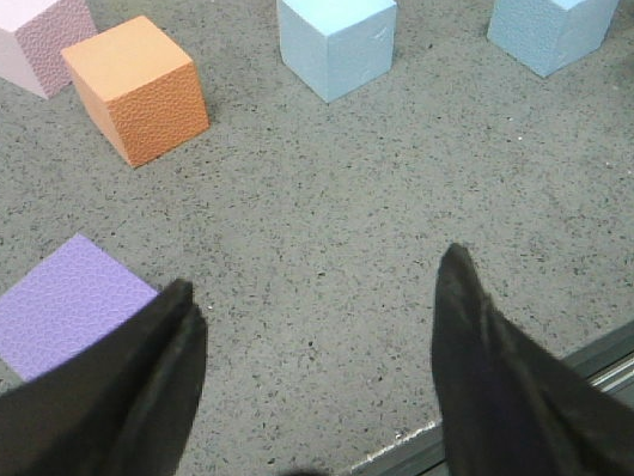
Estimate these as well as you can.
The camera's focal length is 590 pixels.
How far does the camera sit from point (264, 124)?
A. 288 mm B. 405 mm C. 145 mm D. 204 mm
B. 405 mm
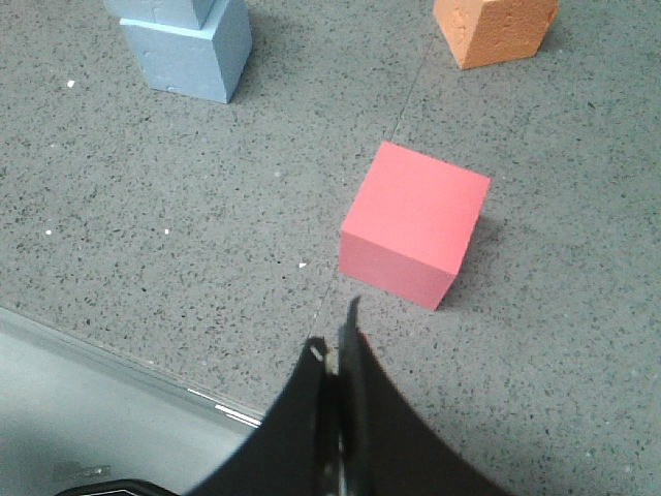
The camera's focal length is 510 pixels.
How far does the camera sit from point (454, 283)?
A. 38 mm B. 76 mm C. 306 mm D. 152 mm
C. 306 mm
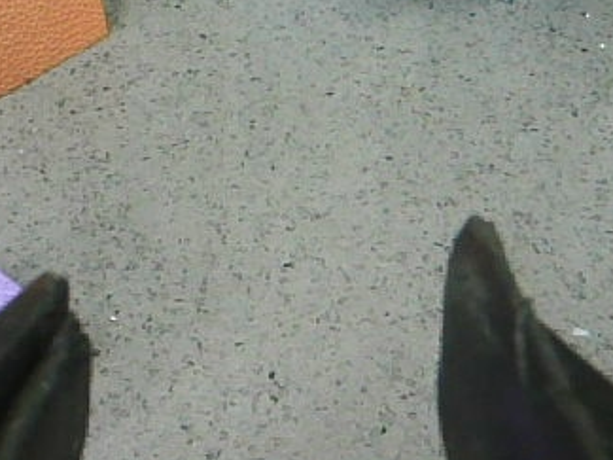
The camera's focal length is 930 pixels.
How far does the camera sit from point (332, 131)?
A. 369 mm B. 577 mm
A. 369 mm
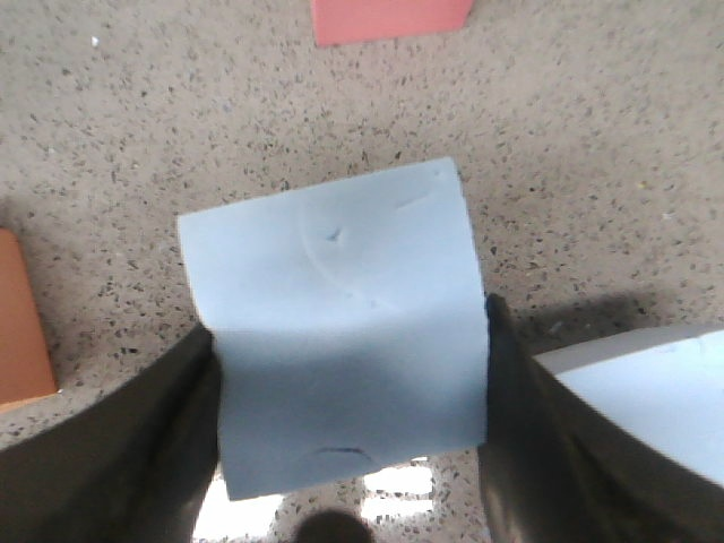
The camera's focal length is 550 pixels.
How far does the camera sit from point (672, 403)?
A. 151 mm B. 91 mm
A. 151 mm
